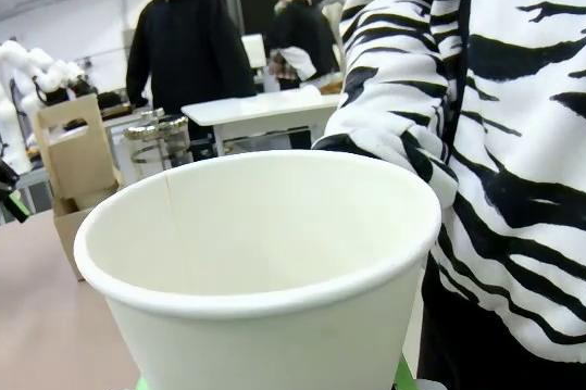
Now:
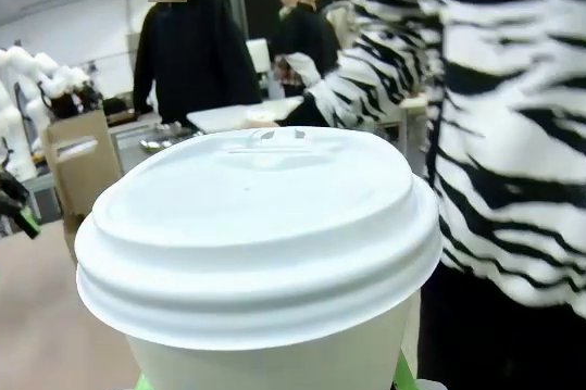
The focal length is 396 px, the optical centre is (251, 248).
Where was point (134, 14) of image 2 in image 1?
[129, 10]
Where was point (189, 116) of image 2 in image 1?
[184, 109]
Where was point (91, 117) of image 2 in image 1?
[83, 101]
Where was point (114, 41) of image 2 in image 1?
[110, 37]
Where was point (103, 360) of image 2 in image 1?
[91, 341]
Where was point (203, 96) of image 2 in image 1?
[198, 89]
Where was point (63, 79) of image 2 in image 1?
[58, 73]
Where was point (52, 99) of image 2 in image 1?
[47, 93]
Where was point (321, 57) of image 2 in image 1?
[316, 51]
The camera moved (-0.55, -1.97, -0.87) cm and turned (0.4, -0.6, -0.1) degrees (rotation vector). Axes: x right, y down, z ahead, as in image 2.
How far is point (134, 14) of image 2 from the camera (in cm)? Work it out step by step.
Match in image 1: (129, 10)
Lens distortion: too large to triangulate
Estimated depth ≈ 518.5 cm
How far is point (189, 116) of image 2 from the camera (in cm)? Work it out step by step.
Match in image 1: (184, 109)
Lens distortion: too large to triangulate
Estimated depth ≈ 187.4 cm
